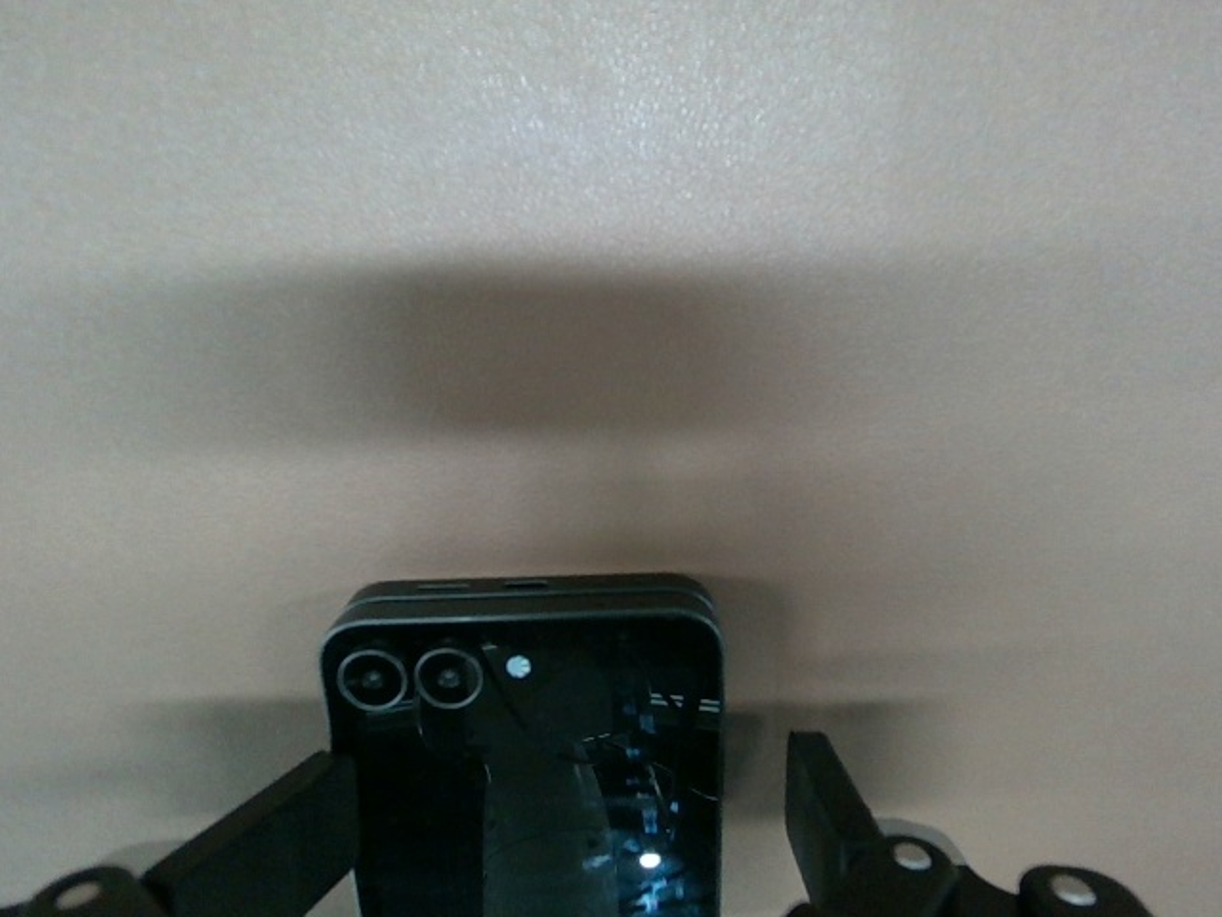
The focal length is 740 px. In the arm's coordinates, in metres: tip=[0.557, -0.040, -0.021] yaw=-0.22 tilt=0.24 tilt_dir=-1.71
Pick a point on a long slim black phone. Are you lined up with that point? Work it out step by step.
Long slim black phone: at (527, 725)
Going straight down, the gripper lands at: (570, 746)
Error right in the image: about -0.006 m
Error up in the image: about 0.025 m
Image right, in the arm's axes = (cos(yaw), sin(yaw)) = (cos(-0.22), sin(-0.22)) = (0.976, -0.218)
Image up, in the arm's axes = (-sin(yaw), cos(yaw)) = (0.218, 0.976)
Move = error right * image right + error up * image up = -0.006 * (0.976, -0.218) + 0.025 * (0.218, 0.976) = (0.000, 0.026) m
New position = tip + move = (0.557, -0.040) + (0.000, 0.026) = (0.557, -0.014) m
Distance to move = sqrt(0.000^2 + 0.026^2) = 0.026 m
Lined up (within 0.02 m)? 0.026 >= 0.02, so no
